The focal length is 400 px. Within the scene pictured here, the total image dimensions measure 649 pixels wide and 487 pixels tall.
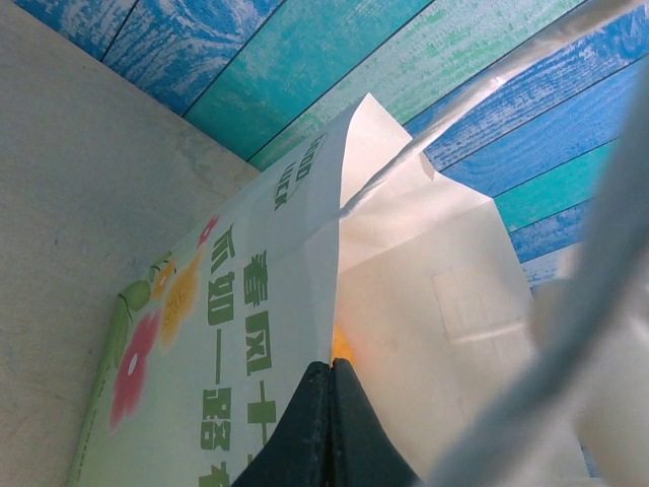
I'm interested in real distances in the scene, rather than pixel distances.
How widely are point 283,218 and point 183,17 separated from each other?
32.9cm

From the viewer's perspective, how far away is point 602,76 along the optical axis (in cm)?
41.6

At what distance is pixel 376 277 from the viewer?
26.5cm

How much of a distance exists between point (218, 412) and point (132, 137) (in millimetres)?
332

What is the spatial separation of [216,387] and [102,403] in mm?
142

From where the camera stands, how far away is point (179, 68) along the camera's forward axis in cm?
41.7

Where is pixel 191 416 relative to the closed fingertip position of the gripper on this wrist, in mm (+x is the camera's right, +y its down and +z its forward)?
(-53, 34, 58)

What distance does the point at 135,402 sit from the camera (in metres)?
0.199

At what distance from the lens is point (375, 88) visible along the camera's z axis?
0.436m

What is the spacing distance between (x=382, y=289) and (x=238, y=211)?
0.116m

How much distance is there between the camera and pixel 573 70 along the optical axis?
412 mm

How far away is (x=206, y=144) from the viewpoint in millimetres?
455

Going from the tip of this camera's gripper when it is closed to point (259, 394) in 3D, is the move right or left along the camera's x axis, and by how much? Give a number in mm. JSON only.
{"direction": "left", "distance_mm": 22}

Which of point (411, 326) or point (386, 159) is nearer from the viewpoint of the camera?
point (386, 159)

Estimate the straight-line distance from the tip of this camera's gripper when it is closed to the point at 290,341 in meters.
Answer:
0.029

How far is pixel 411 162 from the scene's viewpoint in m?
0.186

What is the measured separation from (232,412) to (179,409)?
4.2cm

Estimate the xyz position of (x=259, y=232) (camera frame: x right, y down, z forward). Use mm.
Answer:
(-28, -5, 163)

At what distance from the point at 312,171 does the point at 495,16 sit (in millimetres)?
334

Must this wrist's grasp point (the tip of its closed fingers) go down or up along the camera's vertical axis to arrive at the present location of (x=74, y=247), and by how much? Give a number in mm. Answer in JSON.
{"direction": "up", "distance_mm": 31}

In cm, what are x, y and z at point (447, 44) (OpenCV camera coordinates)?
(12.2, -20.1, 39.5)

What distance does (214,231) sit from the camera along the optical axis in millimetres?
202

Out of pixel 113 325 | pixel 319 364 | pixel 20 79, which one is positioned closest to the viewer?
pixel 319 364

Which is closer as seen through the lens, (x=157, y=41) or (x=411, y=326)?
(x=411, y=326)

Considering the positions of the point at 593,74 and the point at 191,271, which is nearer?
the point at 191,271

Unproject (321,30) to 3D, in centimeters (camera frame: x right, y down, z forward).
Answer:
(-0.4, -20.9, 38.7)

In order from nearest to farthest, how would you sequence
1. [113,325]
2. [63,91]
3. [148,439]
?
1. [148,439]
2. [113,325]
3. [63,91]
